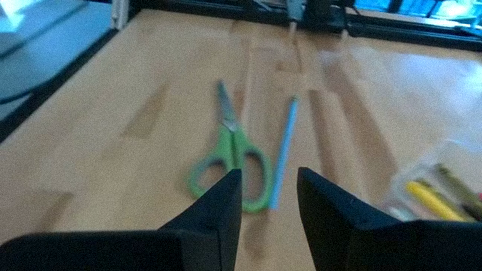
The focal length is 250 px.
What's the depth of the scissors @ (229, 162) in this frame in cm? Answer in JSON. {"result_cm": 24.6}
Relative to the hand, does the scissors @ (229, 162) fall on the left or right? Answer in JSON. {"result": "left"}
